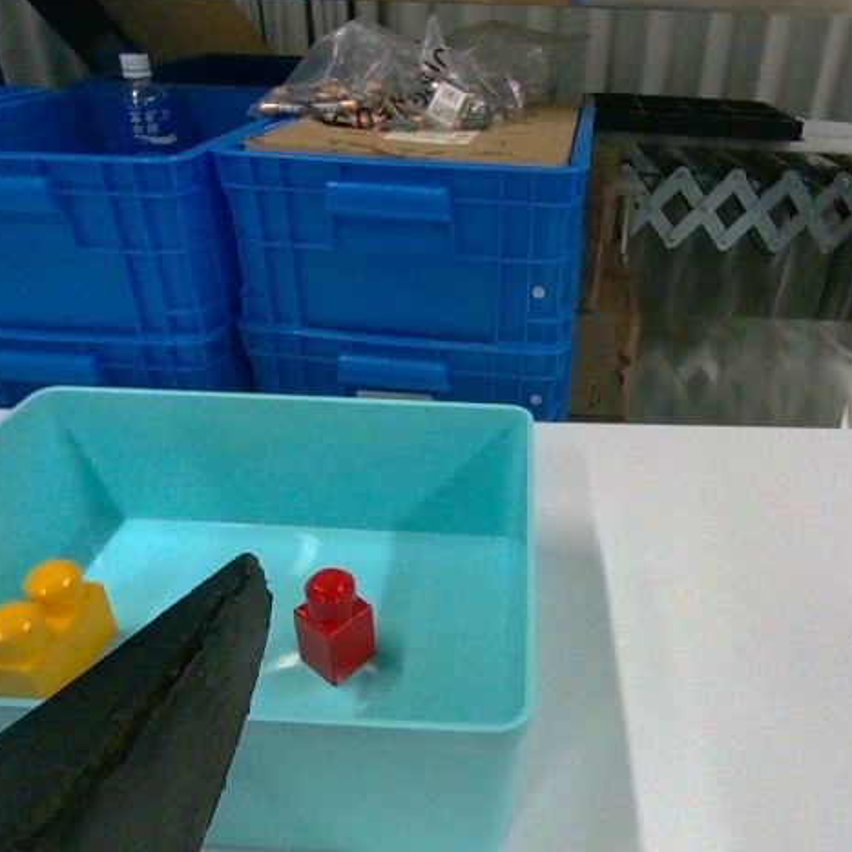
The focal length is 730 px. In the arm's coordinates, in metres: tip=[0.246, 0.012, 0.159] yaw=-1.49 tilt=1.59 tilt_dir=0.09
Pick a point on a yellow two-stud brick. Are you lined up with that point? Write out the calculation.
Yellow two-stud brick: at (41, 628)
Going straight down, the gripper lands: below the image
Error right in the image ~ -0.226 m
Error up in the image ~ 0.178 m
Image right, in the arm's axes = (cos(yaw), sin(yaw)) = (cos(-1.49), sin(-1.49)) = (0.081, -0.997)
Image up, in the arm's axes = (-sin(yaw), cos(yaw)) = (0.997, 0.081)
Move = error right * image right + error up * image up = -0.226 * (0.081, -0.997) + 0.178 * (0.997, 0.081) = (0.159, 0.240) m
Goal = tip + move = (0.246, 0.012) + (0.159, 0.240) = (0.405, 0.252) m
Length of the move = sqrt(0.159**2 + 0.240**2) = 0.288 m
Lined up (within 0.02 m)? 0.288 >= 0.02, so no
